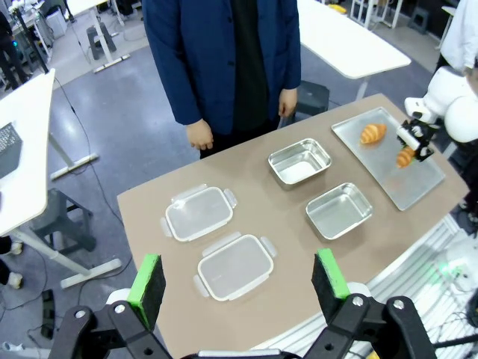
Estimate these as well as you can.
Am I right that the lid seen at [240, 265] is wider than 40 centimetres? nope
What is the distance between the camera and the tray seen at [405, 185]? around 82.6 centimetres
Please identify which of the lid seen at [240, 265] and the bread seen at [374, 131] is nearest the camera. the lid
